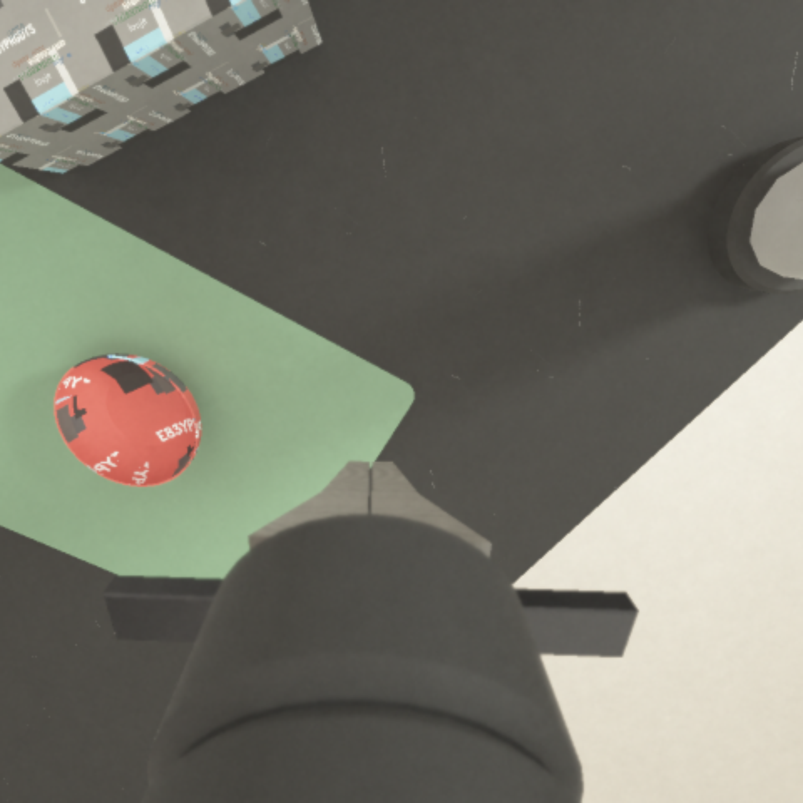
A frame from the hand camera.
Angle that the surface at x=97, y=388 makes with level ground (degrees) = 35
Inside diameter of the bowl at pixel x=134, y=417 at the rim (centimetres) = 10.2
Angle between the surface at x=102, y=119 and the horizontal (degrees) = 90
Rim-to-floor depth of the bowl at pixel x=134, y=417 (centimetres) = 2.8
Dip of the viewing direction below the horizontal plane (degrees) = 68
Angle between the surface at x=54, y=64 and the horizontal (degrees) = 0
